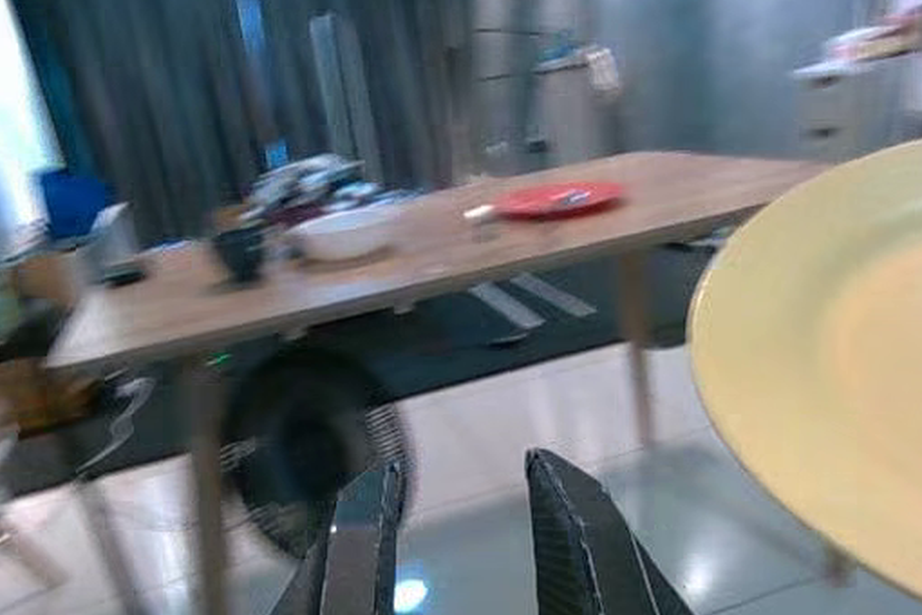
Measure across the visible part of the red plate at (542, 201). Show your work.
True size: about 18.5 cm
Edge pixels: (494, 205), (620, 196)
Size in pixels = sqrt((620 - 494)^2 + (205 - 196)^2) = 126 px
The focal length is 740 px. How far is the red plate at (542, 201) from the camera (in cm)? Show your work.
Depth = focal length * true size / size in pixels = 740 * 18.5 / 126 = 108.7 cm
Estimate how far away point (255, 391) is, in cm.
97.0
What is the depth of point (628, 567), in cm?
7.8
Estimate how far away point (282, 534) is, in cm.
95.3
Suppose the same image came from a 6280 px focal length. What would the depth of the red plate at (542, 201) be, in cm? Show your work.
Depth = focal length * true size / size in pixels = 6280 * 18.5 / 126 = 922.1 cm
